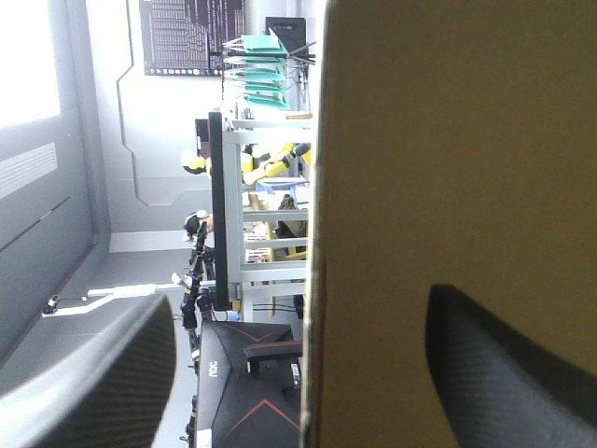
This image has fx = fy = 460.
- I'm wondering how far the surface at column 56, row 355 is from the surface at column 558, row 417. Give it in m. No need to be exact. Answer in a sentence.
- It comes to 3.9 m.
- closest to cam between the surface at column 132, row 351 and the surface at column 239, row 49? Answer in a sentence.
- That's the surface at column 132, row 351.
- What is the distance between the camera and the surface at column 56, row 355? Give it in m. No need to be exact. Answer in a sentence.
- It's about 3.4 m away.
